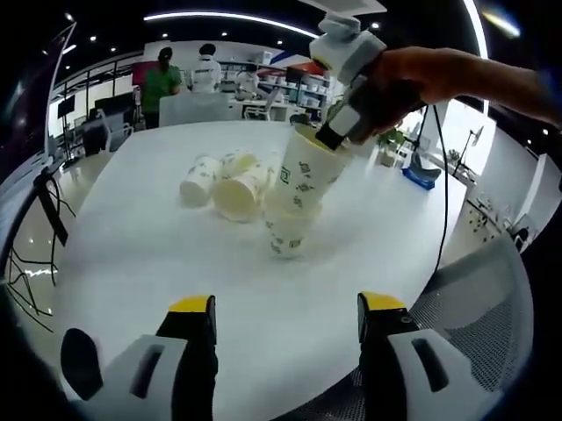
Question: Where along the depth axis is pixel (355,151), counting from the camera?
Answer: about 32.7 in

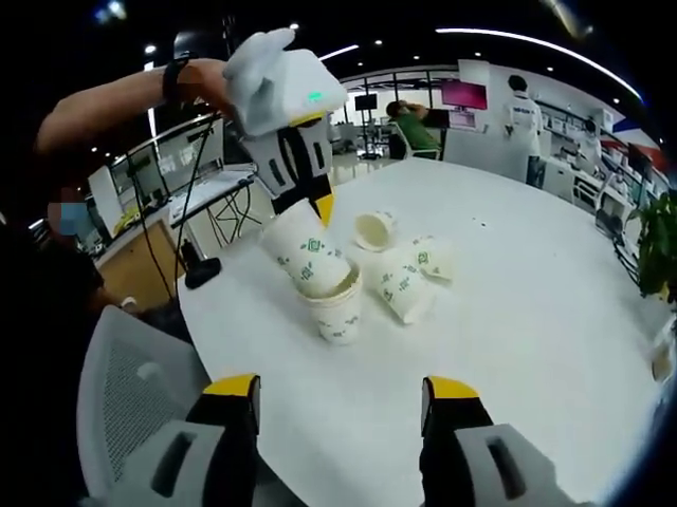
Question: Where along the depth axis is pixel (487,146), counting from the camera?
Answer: about 29.7 in

